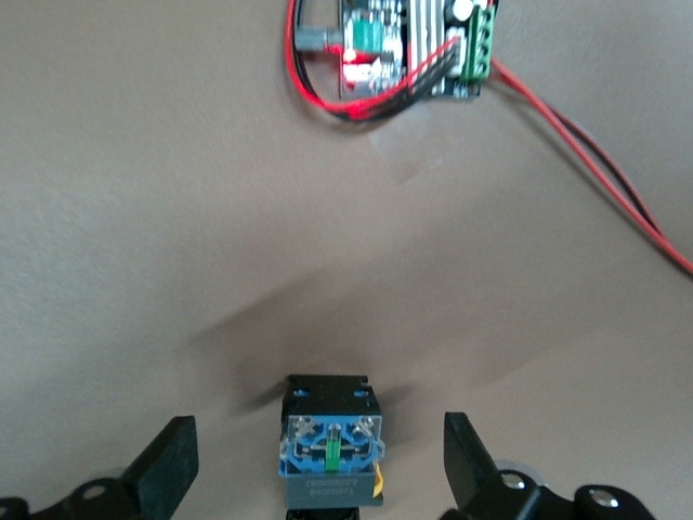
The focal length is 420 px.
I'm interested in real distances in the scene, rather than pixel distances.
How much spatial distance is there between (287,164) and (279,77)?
28 mm

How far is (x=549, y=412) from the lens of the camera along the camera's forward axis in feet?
0.616

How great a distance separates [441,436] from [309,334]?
0.250ft

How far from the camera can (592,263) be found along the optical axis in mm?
173

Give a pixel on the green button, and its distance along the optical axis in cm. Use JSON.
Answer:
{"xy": [330, 454], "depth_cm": 14.7}

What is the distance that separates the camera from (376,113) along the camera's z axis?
0.469 feet

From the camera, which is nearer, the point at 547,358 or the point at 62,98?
the point at 62,98

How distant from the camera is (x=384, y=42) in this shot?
0.132 meters

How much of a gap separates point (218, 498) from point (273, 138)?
149 mm

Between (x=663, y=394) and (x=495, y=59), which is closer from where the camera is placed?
(x=495, y=59)

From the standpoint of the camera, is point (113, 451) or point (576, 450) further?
point (576, 450)

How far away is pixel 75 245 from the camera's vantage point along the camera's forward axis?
0.143 m

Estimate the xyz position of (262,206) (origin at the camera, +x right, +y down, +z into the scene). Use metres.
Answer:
(-0.031, -0.021, 0.149)

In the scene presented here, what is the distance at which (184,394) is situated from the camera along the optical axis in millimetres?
162

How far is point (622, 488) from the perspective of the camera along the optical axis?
0.670 ft

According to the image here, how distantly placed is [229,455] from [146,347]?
0.186 feet

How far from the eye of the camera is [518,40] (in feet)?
0.482

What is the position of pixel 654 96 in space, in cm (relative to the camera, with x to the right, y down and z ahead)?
(11.6, -6.4, 15.9)
